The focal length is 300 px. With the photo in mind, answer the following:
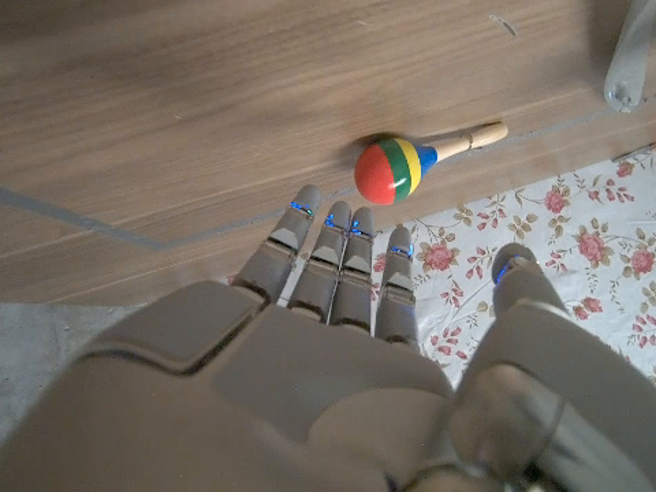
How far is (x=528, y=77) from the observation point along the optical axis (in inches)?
10.26

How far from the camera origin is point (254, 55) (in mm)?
185

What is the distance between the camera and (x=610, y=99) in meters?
0.320

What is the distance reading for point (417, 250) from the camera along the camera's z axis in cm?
64.5

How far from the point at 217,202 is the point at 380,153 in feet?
0.587

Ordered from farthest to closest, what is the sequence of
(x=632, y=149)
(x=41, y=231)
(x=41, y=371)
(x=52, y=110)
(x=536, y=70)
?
(x=632, y=149)
(x=41, y=371)
(x=41, y=231)
(x=536, y=70)
(x=52, y=110)

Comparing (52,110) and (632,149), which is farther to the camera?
(632,149)

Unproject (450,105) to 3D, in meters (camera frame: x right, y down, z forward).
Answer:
(0.116, -0.121, 0.276)

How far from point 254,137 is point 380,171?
0.109 meters

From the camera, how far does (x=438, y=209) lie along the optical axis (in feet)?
2.010

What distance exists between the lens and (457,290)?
61.8cm

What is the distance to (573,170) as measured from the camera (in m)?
0.617

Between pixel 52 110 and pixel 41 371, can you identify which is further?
pixel 41 371

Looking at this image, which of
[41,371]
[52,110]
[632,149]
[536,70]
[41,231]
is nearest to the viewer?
[52,110]

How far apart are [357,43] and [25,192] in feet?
0.838

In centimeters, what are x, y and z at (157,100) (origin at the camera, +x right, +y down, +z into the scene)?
(-10.0, -8.0, 20.1)

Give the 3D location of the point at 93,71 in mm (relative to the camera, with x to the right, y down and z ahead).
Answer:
(-117, -82, 175)

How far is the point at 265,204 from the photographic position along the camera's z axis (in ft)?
1.229

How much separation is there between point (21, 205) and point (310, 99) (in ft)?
0.769

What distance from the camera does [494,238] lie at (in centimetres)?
62.4

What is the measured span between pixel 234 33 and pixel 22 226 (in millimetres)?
258

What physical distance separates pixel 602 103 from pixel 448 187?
219mm

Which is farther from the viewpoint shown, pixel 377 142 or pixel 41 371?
pixel 41 371
